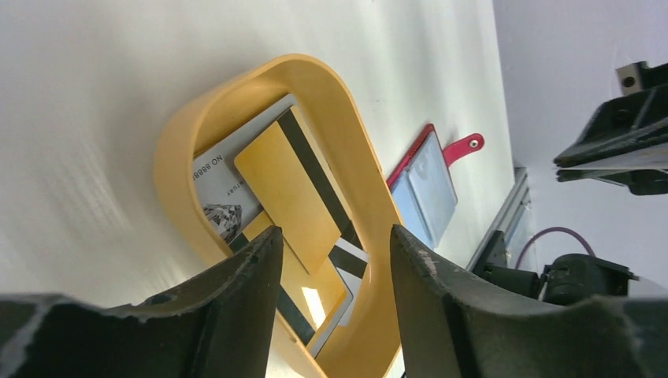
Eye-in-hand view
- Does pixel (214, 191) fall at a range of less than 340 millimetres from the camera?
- yep
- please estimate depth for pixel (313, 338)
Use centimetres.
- 20.5 centimetres
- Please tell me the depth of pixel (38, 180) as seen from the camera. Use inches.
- 4.6 inches
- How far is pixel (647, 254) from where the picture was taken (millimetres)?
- 588 millimetres
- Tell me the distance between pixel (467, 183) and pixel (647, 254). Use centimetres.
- 43.2 centimetres
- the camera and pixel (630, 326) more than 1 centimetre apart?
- yep
